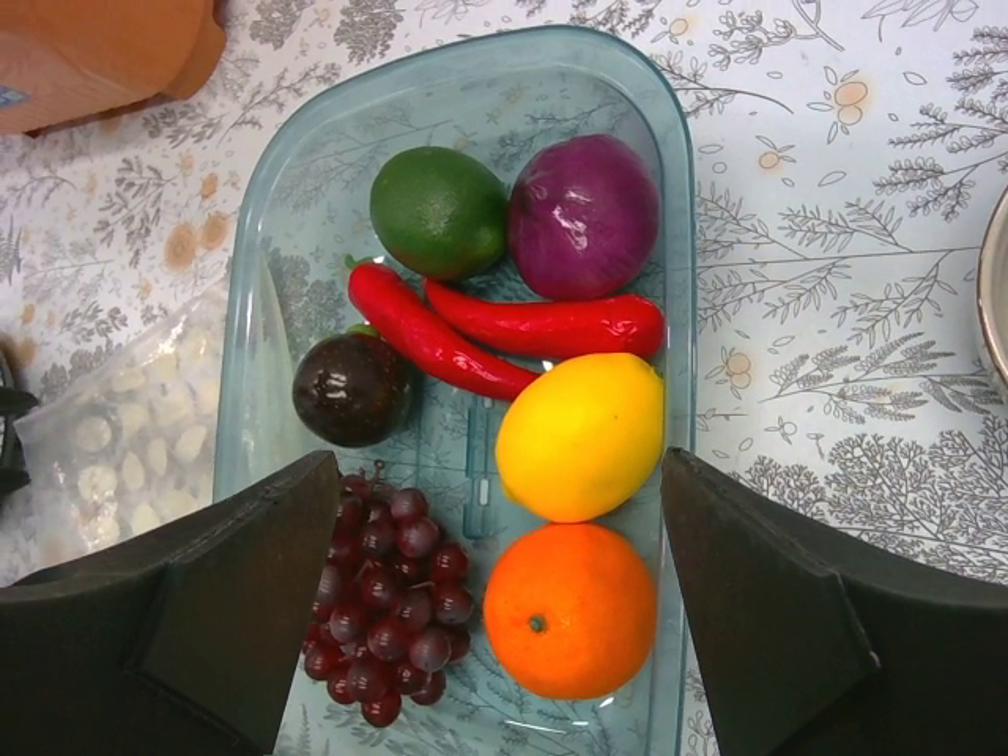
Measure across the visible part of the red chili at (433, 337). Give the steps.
Actual size ≈ 2.7 cm
Endpoints: (415, 363), (445, 322)
Size in the image = √((445 − 415)² + (363 − 322)²) = 51 px
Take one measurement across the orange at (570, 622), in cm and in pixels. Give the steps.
Actual size ≈ 6.8 cm
Endpoints: (570, 525), (570, 698)
Size in the image = 698 − 525 = 173 px
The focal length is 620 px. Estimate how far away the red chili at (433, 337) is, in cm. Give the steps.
Distance from the camera = focal length × actual size ÷ size in the image = 620 × 2.7 ÷ 51 = 32.8 cm
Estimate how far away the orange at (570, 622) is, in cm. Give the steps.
Distance from the camera = focal length × actual size ÷ size in the image = 620 × 6.8 ÷ 173 = 24.4 cm
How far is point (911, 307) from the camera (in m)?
0.257
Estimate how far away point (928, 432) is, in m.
0.250
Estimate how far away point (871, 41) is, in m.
0.272
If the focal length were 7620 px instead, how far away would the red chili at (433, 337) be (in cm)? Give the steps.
Distance from the camera = focal length × actual size ÷ size in the image = 7620 × 2.7 ÷ 51 = 403.4 cm
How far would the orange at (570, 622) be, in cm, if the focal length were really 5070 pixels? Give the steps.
Distance from the camera = focal length × actual size ÷ size in the image = 5070 × 6.8 ÷ 173 = 199.3 cm
